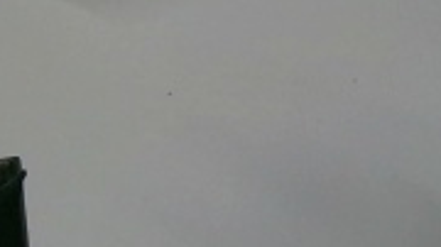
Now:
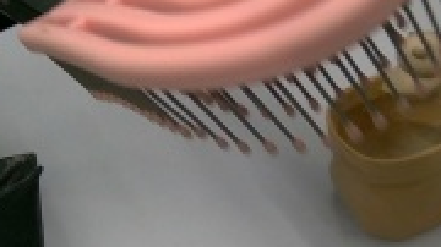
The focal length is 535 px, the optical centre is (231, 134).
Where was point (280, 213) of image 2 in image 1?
out of view
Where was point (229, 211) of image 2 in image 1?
out of view
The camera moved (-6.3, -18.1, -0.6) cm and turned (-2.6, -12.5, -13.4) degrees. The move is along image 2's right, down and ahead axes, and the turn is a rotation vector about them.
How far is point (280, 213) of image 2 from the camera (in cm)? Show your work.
Match in image 1: out of view, so can't triangulate
Estimated depth ≈ 34.6 cm
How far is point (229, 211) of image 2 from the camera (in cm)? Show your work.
Match in image 1: out of view, so can't triangulate
Estimated depth ≈ 35.5 cm
